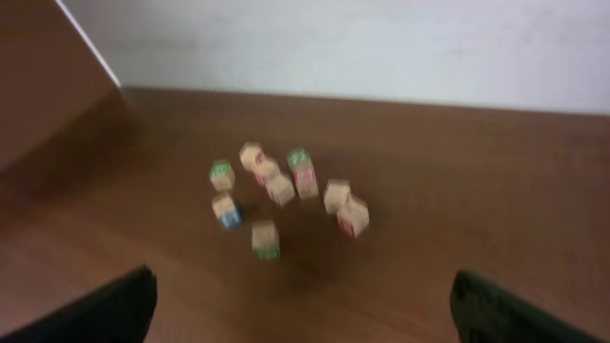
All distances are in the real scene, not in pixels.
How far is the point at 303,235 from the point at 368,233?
3.47 inches

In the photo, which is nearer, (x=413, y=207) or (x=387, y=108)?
(x=413, y=207)

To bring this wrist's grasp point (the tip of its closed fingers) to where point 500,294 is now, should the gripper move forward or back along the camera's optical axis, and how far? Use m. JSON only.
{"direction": "back", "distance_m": 0.021}

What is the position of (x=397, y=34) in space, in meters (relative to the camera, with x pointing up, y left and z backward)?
(0.229, -0.161, -0.520)

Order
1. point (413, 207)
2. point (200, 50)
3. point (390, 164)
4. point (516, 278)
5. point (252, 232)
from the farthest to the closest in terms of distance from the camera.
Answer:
point (200, 50), point (390, 164), point (252, 232), point (413, 207), point (516, 278)

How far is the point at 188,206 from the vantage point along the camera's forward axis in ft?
1.711

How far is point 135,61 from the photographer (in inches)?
34.30

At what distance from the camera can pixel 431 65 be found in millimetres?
532

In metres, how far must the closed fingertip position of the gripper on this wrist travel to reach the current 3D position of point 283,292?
0.305

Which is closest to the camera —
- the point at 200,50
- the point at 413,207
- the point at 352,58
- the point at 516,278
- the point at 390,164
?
the point at 516,278

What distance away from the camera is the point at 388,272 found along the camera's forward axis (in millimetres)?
367

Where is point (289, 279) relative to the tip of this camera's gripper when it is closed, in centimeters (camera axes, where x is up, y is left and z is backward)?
(-10.2, 1.6, -29.3)

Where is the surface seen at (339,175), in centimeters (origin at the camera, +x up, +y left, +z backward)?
(-0.9, -6.0, -49.7)

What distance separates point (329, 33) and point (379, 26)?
0.096m

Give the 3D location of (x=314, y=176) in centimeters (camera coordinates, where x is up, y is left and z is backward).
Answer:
(-0.9, -1.8, -46.6)

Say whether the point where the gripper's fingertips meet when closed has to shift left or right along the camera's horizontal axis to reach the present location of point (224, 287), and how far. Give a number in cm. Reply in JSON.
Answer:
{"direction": "left", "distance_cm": 10.1}

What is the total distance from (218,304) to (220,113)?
0.458 m

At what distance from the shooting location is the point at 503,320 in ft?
0.231

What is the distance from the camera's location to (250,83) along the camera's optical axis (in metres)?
0.746

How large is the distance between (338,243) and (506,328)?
345mm

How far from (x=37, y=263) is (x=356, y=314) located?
1.709 ft

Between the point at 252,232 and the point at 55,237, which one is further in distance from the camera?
the point at 55,237

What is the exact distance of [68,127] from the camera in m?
0.853

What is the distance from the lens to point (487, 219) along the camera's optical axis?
38.8 cm

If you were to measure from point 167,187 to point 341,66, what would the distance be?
405 mm

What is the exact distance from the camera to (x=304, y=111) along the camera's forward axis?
648 mm

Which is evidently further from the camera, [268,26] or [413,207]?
[268,26]
